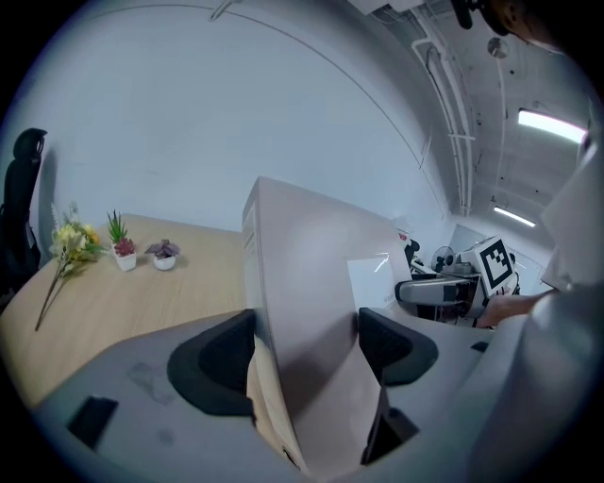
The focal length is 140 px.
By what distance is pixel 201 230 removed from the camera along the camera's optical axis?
629 millimetres

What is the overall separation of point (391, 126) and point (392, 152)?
0.860 feet

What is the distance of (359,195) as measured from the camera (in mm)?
1188

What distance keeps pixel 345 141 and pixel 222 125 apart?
83.3cm

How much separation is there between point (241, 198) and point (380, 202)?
132.2 centimetres

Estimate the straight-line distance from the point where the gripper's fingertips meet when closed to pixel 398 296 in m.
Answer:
0.106

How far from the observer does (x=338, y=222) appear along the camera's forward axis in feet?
0.353

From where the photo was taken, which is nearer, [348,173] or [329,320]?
[329,320]

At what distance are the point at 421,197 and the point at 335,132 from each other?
191.3 centimetres

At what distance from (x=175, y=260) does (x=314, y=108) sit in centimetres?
109.6

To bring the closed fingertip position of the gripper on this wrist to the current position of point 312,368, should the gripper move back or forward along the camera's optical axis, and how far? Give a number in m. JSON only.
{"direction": "back", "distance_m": 0.048}

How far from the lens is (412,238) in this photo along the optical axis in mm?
2188

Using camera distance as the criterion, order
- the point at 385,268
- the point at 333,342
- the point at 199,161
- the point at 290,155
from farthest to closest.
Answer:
the point at 290,155 → the point at 199,161 → the point at 385,268 → the point at 333,342

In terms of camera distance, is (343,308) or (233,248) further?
(233,248)

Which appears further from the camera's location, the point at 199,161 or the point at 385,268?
the point at 199,161

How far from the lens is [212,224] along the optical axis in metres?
0.734

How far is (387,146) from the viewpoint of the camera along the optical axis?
1.131m

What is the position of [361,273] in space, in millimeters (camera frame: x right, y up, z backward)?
(44, -25, -105)

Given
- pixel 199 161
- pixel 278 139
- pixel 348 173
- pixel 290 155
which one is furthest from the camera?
pixel 348 173

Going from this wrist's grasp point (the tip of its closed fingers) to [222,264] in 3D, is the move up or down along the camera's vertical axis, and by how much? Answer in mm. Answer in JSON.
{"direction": "down", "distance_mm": 30}

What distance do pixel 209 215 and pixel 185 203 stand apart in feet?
0.498

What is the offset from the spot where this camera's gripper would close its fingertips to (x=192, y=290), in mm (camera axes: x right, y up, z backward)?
(-290, -71, -182)

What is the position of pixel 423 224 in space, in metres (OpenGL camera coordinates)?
(2.253, 0.312, -2.251)

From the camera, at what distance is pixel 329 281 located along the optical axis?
88 millimetres

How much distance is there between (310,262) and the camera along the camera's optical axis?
86 mm

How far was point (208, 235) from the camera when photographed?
61.2 cm

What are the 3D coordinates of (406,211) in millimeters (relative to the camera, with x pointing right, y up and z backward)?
(1416, 401, -1729)
